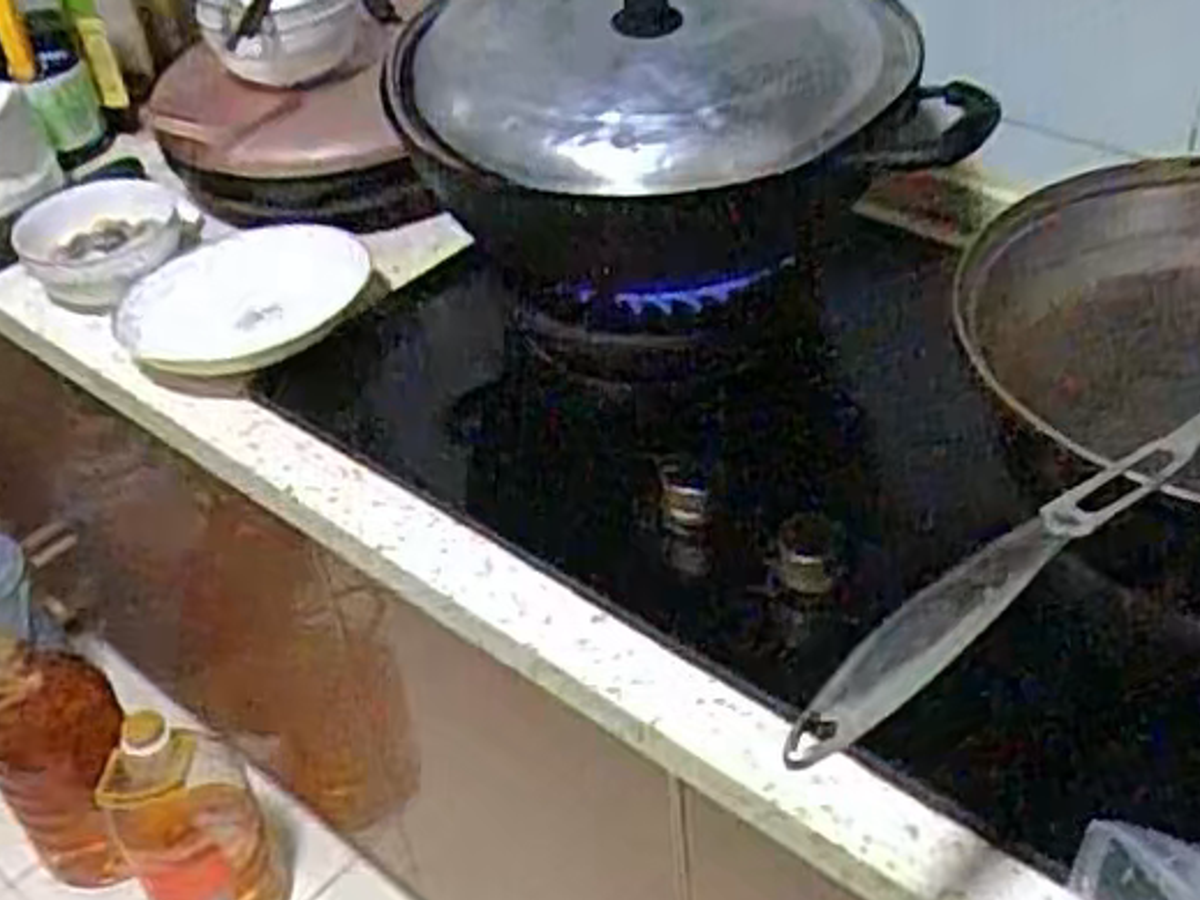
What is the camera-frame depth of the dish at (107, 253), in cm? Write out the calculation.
Opposite edges: (11, 242), (181, 242)
True size parallel to the image plane ≈ 14.1 cm
Apparent size = 181 − 11 = 170 px
Focal length ≈ 1360 px
Distance = focal length × true size ÷ apparent size = 1360 × 14.1 ÷ 170 = 112.8 cm
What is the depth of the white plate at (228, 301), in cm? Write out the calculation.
Opposite edges: (119, 344), (371, 259)
True size parallel to the image plane ≈ 20.4 cm
Apparent size = √((371 − 119)² + (344 − 259)²) = 266 px
Distance = focal length × true size ÷ apparent size = 1360 × 20.4 ÷ 266 = 104.3 cm
